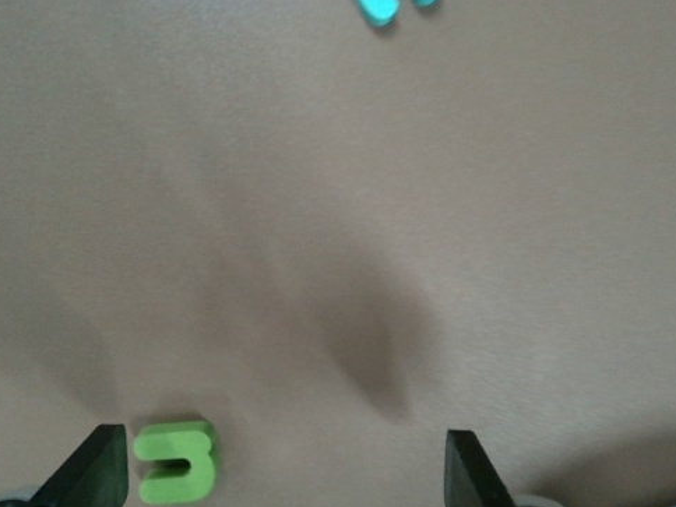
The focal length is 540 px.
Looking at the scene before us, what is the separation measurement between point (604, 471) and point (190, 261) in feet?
0.500

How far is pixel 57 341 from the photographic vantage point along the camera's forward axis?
0.548 feet

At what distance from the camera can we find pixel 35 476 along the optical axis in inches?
6.76

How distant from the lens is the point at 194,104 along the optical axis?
0.161 metres

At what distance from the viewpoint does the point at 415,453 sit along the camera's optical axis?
0.178 m

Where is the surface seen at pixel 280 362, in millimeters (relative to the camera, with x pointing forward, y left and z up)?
(172, 19, -35)

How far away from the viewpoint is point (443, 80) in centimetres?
16.5

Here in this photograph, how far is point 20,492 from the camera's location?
0.170 metres

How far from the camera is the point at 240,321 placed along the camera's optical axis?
170 millimetres

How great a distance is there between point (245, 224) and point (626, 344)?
129mm

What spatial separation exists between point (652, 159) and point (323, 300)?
11.2cm

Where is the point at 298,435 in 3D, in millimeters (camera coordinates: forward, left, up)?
(175, 13, -59)

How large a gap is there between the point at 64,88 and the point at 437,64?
0.112 metres

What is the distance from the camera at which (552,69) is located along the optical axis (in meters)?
0.166

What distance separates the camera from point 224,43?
16.0 cm

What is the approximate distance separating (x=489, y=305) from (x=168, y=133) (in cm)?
11.3

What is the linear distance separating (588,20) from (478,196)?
0.205 ft

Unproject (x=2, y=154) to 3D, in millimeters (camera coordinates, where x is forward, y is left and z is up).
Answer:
(160, 102, 30)
